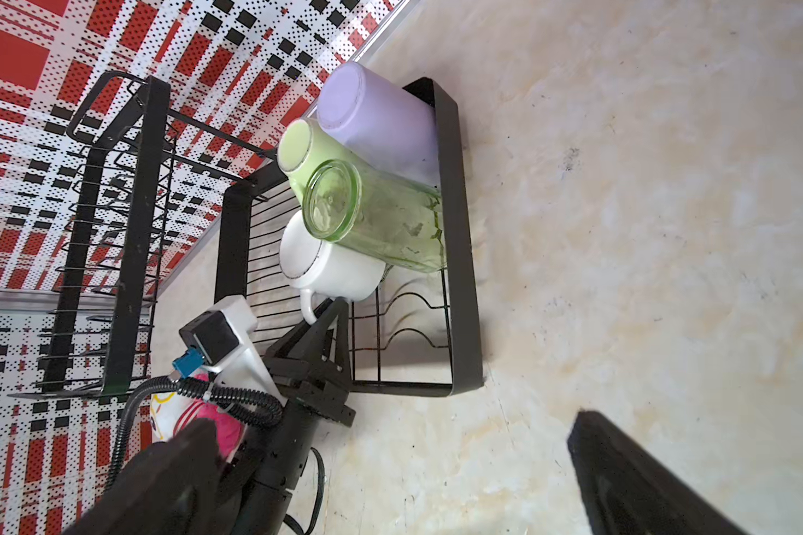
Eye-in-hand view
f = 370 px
end effector to the lilac tumbler at (375, 120) axial - 25.6 centimeters
the lilac tumbler at (375, 120) side relative to gripper (left/right) - Left
forward gap from the gripper tips along the gripper's axis to the dish rack at (462, 278) - 22.6 centimeters
in-hand camera vertical offset from the gripper's centerline to the lilac tumbler at (375, 120) - Up 3.2 centimeters
